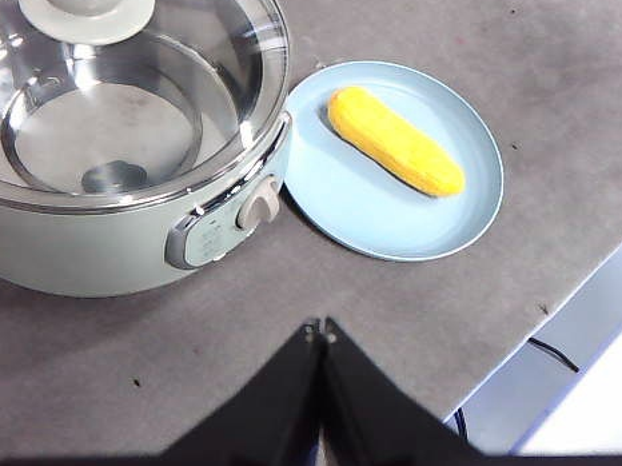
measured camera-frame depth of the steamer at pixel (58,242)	0.333 m.
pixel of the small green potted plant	Not visible.
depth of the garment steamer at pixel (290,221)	Not in view.
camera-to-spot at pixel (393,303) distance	0.471 m.
